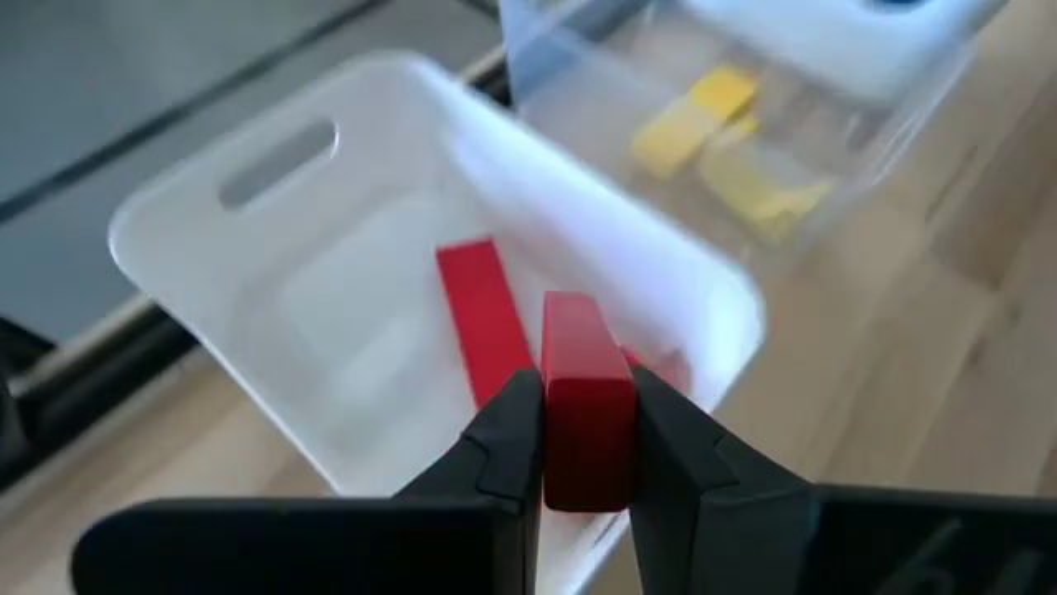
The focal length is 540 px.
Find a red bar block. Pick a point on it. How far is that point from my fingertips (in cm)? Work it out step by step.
Where the fingertips would meet: pixel (581, 396), depth ≈ 11.0 cm
Red bar block: pixel (588, 385), depth ≈ 8.5 cm
Ahead = object depth - fingertip depth = 8.5 - 11.0 = -2.5 cm
Right of the fingertips ≈ -0.1 cm
Down from the fingertips ≈ -0.6 cm
Distance = √(ahead² + right² + down²) = √((-2.5)² + (-0.1)² + (-0.6)²) = 2.6 cm
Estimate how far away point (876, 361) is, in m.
0.254
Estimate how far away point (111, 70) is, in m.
1.596
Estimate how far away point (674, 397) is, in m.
0.090
